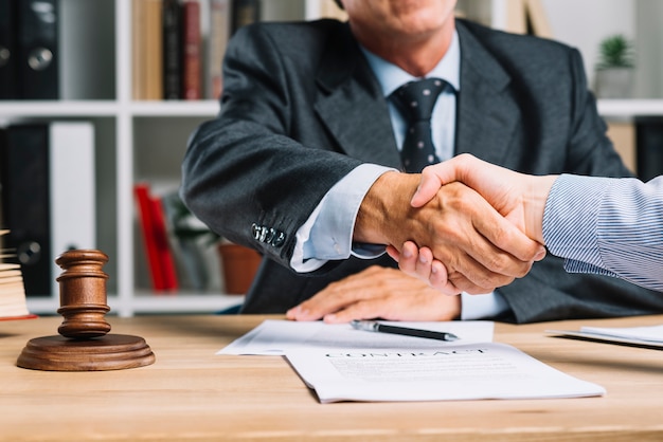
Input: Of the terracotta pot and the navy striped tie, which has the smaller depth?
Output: navy striped tie
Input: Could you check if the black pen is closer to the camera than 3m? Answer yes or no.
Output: yes
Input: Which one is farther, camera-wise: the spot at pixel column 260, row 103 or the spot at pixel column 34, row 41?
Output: spot at pixel column 34, row 41
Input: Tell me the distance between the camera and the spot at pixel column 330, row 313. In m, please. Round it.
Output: 1.6
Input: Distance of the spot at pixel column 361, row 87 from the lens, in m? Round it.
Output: 2.0
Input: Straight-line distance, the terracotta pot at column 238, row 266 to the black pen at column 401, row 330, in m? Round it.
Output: 1.1
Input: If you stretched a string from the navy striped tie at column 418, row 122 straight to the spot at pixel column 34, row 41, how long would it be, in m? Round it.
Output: 0.9
